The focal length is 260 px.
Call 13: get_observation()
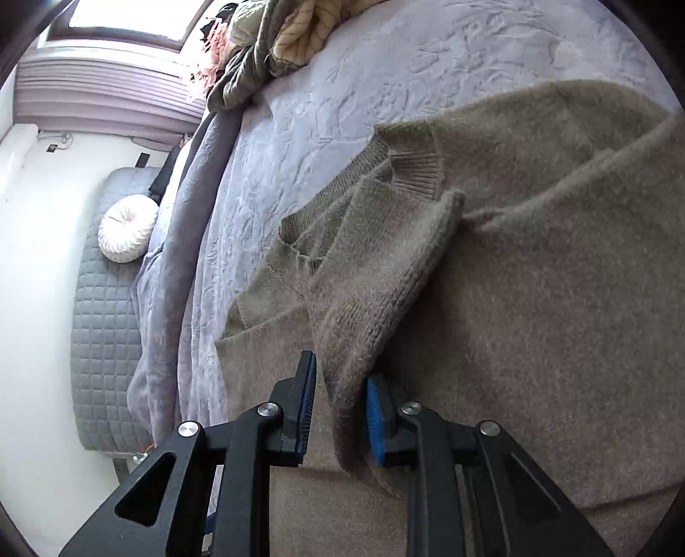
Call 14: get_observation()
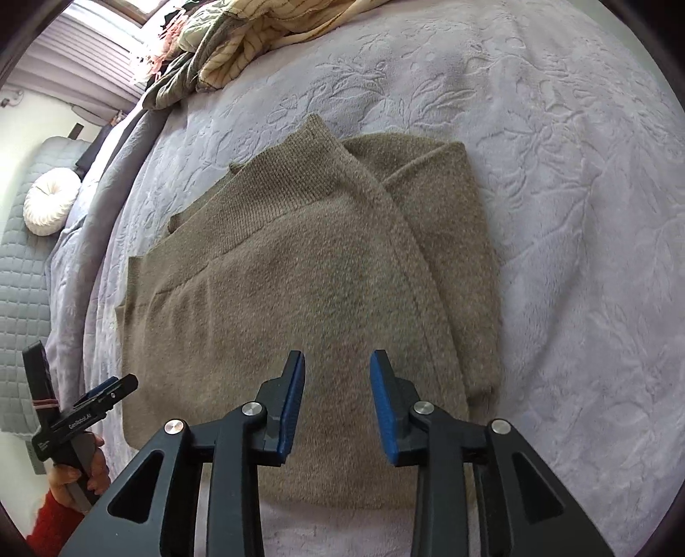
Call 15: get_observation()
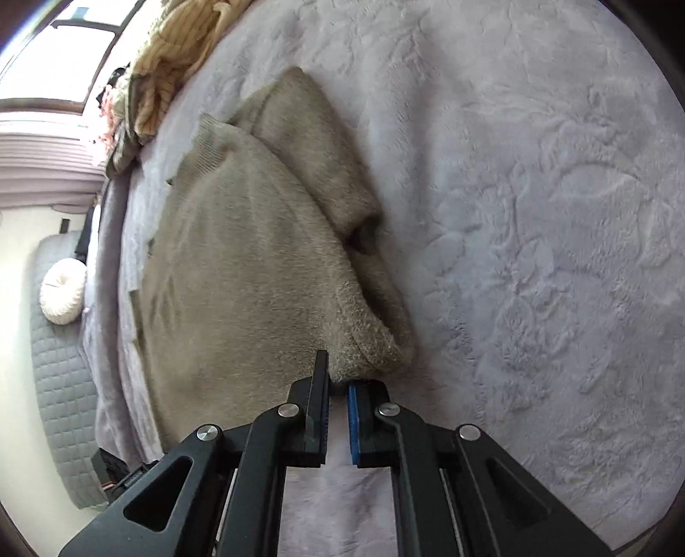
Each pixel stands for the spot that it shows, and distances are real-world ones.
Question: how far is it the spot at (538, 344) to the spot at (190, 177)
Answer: 284 millimetres

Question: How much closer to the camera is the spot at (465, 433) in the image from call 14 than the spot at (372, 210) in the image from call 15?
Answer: 45 millimetres

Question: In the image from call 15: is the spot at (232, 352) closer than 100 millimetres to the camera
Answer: No

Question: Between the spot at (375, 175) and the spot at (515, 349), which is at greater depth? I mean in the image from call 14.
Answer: The spot at (375, 175)

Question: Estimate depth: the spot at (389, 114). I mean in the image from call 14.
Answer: 165 millimetres

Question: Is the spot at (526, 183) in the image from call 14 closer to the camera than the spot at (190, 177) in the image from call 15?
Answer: Yes

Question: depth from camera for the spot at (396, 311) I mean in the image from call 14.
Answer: 133 millimetres

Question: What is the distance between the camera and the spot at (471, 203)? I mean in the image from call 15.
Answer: 93 millimetres

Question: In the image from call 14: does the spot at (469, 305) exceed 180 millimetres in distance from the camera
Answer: No

